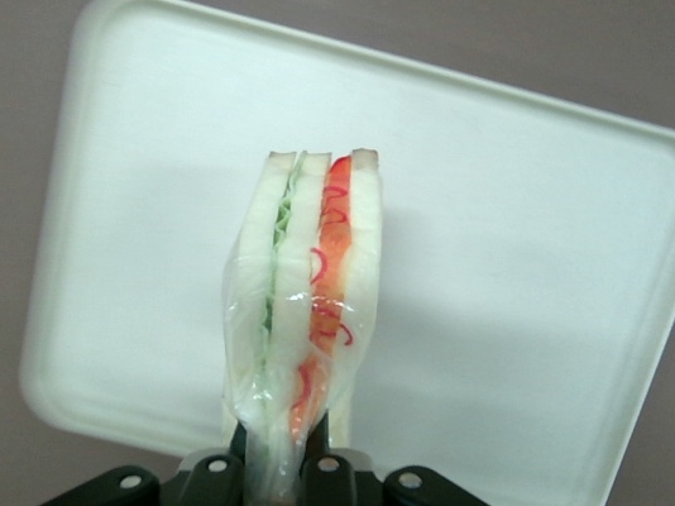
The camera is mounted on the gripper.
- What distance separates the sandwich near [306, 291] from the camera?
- ~144 millimeters.
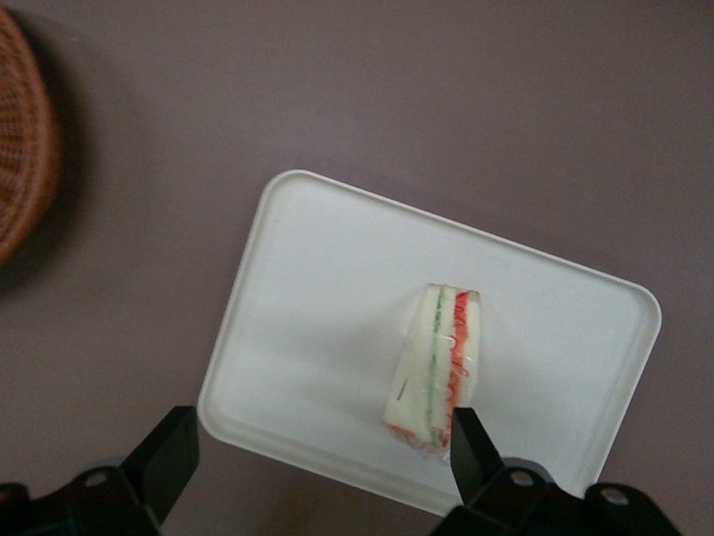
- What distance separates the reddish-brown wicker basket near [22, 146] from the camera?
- ~384 millimeters.
